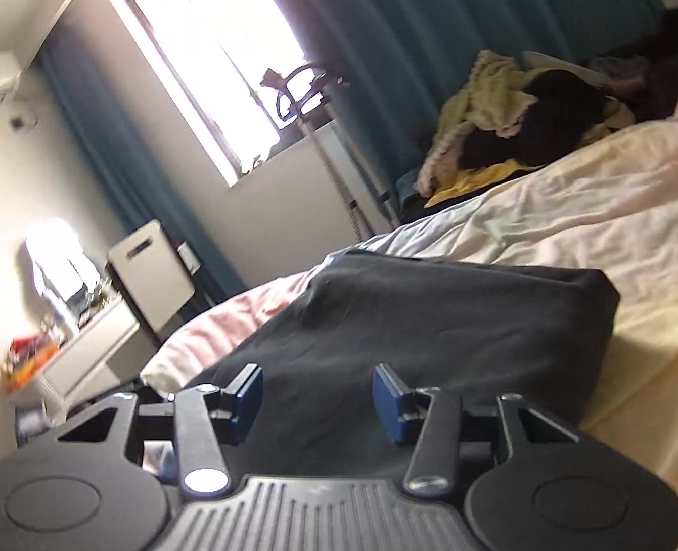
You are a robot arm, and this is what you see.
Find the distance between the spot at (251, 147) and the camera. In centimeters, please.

182.8 cm

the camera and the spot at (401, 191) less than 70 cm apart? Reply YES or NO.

NO

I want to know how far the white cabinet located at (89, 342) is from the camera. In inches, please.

46.6 in

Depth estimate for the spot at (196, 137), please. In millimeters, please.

1742 mm

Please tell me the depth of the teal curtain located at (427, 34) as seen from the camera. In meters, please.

1.239 m

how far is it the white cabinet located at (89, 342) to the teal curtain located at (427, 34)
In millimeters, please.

1773 mm

